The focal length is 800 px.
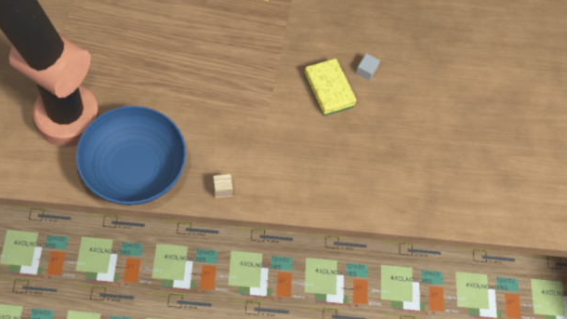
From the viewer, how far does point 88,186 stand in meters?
1.147

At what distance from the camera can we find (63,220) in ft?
6.041

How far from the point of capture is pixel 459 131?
51.24 inches

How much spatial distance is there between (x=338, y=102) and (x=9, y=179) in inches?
20.70

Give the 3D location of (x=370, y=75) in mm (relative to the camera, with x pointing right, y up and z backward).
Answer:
(143, 138, -1316)

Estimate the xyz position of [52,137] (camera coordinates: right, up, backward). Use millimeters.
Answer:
(-352, 34, -1196)

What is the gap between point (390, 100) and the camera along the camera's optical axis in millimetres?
1315

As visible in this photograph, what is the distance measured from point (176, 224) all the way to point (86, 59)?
822mm

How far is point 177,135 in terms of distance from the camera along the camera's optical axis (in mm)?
1211

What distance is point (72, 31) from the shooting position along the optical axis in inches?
51.87

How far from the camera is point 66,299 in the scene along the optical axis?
5.780 ft

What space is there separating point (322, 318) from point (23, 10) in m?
1.105

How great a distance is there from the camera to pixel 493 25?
1.403 metres

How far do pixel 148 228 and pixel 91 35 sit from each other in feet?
2.138
